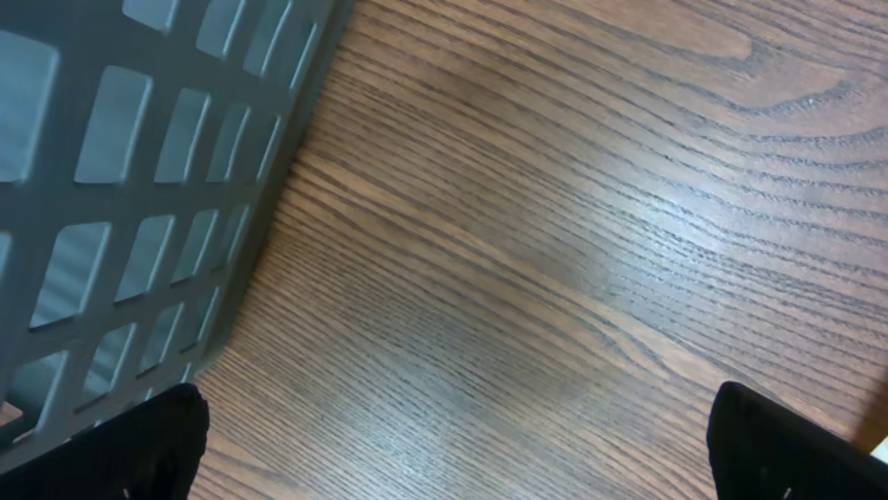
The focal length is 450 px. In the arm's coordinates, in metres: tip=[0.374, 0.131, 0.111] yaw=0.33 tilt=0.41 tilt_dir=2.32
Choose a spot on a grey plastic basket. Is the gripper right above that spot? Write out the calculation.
Grey plastic basket: pixel (158, 89)
Where the gripper would land: (488, 303)
Gap right in the image ~ -0.072 m
Gap up in the image ~ 0.071 m
Image right, in the arm's axes = (cos(yaw), sin(yaw)) = (cos(0.33), sin(0.33)) = (0.946, 0.324)
Image up, in the arm's axes = (-sin(yaw), cos(yaw)) = (-0.324, 0.946)
Move = gap right * image right + gap up * image up = -0.072 * (0.946, 0.324) + 0.071 * (-0.324, 0.946) = (-0.091, 0.044) m
Target = tip + move = (0.374, 0.131) + (-0.091, 0.044) = (0.283, 0.175) m
Distance to move = sqrt((-0.091)**2 + 0.044**2) = 0.101 m
Lined up (within 0.02 m)? 0.101 >= 0.02, so no
